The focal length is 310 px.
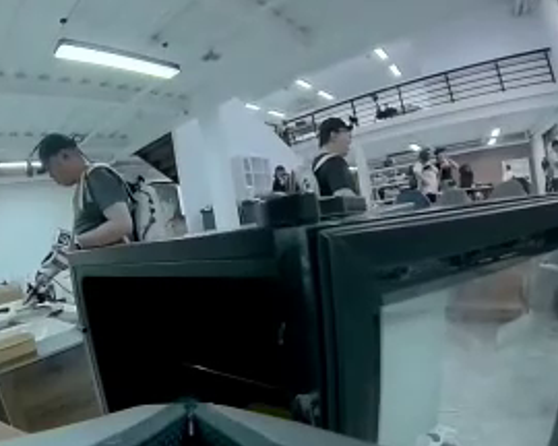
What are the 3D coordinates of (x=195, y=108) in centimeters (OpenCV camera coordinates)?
(-104.1, -152.0, 390.4)

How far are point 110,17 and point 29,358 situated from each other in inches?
102.25

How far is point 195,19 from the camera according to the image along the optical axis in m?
2.472

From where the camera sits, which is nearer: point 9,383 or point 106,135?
point 9,383

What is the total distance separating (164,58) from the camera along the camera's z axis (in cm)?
294.5

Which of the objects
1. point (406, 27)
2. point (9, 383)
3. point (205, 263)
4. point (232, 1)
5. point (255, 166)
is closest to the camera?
point (205, 263)

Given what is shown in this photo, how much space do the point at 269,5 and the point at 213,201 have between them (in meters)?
2.328

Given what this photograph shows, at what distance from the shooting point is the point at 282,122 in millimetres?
5679

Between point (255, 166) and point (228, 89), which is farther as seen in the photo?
point (255, 166)

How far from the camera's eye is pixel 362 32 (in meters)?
3.188

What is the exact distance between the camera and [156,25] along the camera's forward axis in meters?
2.382

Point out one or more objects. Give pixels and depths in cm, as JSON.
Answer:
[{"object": "low wooden worktop", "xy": [23, 368], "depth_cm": 67.9}]

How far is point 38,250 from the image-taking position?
13.260ft

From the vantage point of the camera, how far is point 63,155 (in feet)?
4.109

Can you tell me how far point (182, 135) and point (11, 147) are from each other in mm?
2490

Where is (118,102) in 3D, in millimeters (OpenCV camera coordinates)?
(-1825, -1484, 3286)

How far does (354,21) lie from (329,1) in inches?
20.26

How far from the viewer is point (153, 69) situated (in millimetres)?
2494
